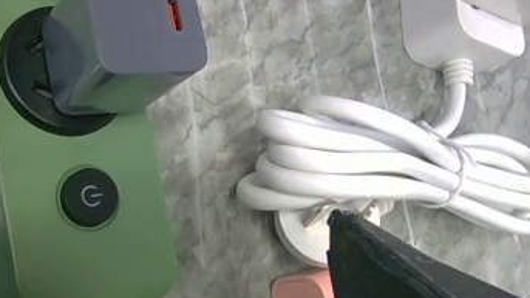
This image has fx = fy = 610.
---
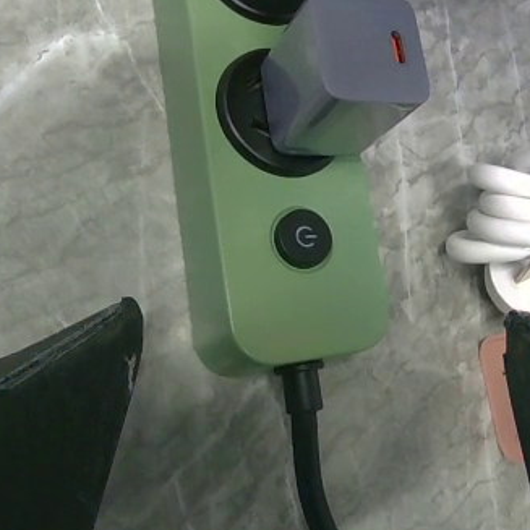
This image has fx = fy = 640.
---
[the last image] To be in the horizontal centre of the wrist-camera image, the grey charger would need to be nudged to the left.
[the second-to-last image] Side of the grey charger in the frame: left.
